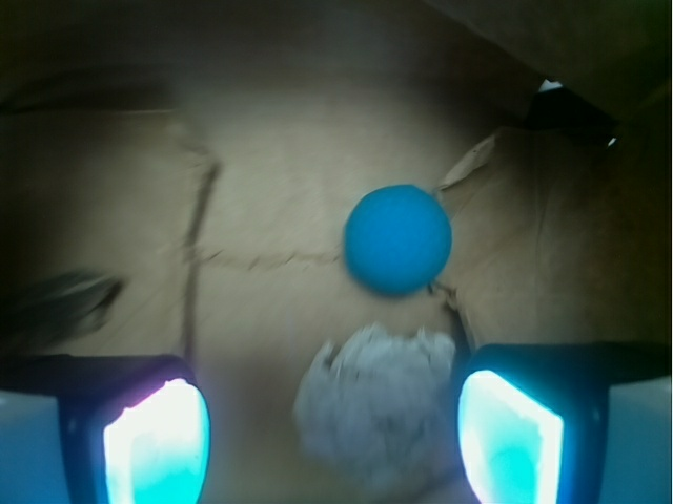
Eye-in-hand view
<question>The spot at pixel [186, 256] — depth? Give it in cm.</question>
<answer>14.1 cm.</answer>
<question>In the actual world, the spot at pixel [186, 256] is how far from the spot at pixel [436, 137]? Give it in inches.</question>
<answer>It's about 4.7 in.</answer>
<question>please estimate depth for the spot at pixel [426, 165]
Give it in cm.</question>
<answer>Somewhere near 15.1 cm.</answer>
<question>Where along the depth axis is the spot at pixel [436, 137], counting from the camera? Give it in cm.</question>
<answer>Roughly 15.1 cm.</answer>
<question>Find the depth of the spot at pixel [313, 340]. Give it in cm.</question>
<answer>The camera is 14.6 cm from the spot at pixel [313, 340].</answer>
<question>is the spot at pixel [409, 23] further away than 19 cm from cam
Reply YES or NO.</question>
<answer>NO.</answer>
